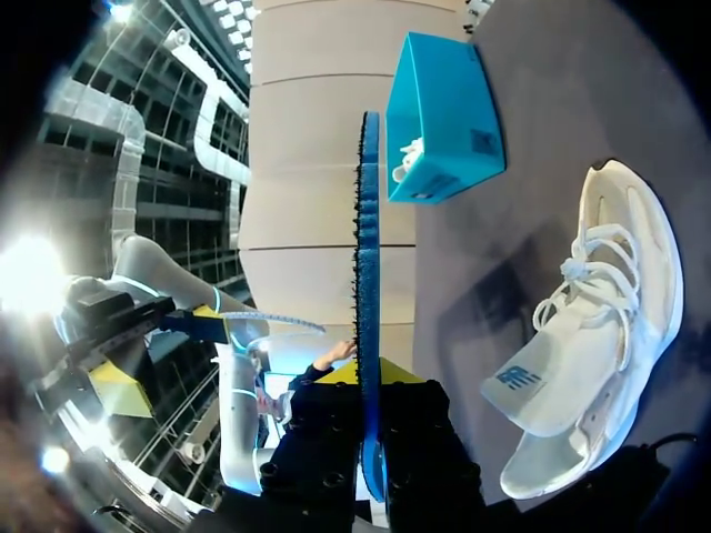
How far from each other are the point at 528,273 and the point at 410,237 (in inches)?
56.76

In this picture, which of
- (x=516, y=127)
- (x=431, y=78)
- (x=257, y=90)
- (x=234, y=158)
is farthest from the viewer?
(x=234, y=158)

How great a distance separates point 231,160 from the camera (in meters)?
5.536

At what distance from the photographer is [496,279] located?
0.360m

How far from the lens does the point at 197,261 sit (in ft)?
17.770

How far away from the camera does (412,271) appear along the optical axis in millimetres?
1782

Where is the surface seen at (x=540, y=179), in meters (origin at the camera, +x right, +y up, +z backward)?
(0.220, 0.122, -0.227)

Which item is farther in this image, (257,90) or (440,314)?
(257,90)

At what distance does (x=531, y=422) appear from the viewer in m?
0.068

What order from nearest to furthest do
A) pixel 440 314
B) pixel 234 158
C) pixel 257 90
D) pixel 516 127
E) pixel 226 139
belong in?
pixel 516 127 < pixel 440 314 < pixel 257 90 < pixel 226 139 < pixel 234 158

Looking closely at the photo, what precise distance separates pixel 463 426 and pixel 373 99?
2.026 m

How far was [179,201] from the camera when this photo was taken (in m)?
4.279

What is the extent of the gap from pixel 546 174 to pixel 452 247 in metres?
0.339

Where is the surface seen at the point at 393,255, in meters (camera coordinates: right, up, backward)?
(0.167, 0.125, -1.710)

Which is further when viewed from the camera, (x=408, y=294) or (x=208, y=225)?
(x=208, y=225)

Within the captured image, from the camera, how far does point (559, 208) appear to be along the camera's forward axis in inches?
7.96

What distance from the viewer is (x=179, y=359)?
4502 mm

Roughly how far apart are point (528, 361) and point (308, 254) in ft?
5.435

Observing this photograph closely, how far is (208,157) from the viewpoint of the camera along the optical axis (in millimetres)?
4526

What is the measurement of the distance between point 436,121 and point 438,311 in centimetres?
50.9

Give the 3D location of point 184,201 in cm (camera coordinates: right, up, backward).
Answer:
(-490.1, 188.2, -450.2)

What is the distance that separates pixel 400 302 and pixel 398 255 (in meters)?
0.430

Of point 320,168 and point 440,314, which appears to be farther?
point 320,168
